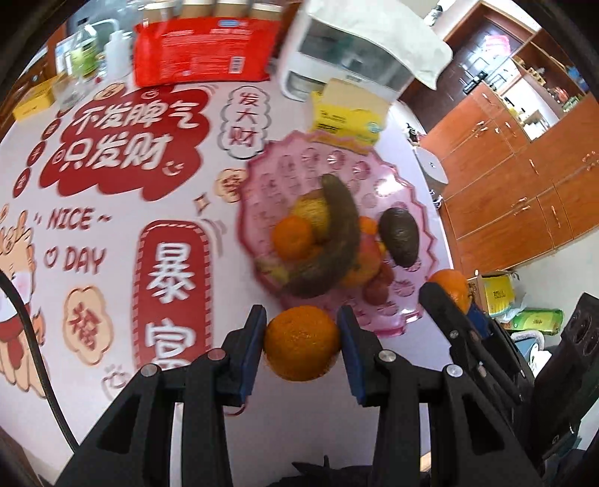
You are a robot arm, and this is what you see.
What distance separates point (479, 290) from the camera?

About 1.105 meters from the camera.

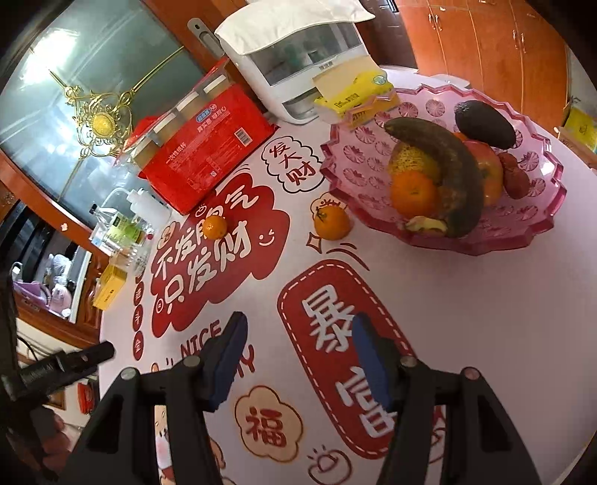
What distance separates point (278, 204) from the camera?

About 0.338 meters from the camera.

